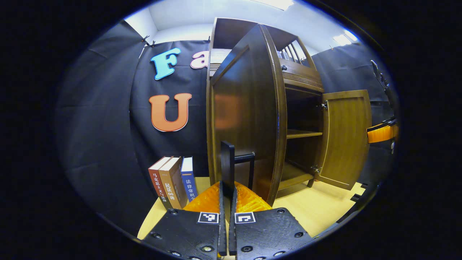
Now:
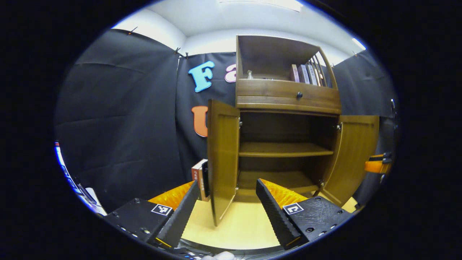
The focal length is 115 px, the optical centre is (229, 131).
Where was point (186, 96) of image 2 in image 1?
[144, 84]
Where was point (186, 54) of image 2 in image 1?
[153, 42]
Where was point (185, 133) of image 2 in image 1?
[141, 127]
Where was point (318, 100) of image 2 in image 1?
[301, 76]
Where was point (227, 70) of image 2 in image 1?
[194, 57]
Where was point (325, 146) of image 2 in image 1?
[309, 129]
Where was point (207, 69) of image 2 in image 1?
[172, 56]
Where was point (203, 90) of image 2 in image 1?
[164, 77]
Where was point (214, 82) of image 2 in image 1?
[178, 69]
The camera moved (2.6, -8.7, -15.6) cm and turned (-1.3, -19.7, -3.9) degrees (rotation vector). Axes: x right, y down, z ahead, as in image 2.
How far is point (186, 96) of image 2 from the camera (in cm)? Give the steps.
In image 1: (144, 84)
Lens distortion: too large to triangulate
Depth by eye ≈ 93.3 cm
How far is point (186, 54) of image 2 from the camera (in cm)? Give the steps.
In image 1: (153, 42)
Lens distortion: too large to triangulate
Depth by eye ≈ 89.0 cm
